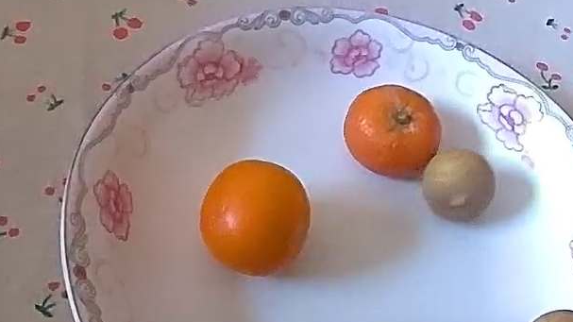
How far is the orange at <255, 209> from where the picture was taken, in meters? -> The z-distance from the camera to the orange at <255, 209> is 0.208 m.
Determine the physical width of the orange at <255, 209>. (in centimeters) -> The breadth of the orange at <255, 209> is about 3.3 cm.
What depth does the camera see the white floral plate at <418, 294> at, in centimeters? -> In this image, the depth of the white floral plate at <418, 294> is roughly 22.9 cm.
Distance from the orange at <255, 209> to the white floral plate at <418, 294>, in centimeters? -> Straight-line distance, the white floral plate at <418, 294> to the orange at <255, 209>: 6.5 cm.
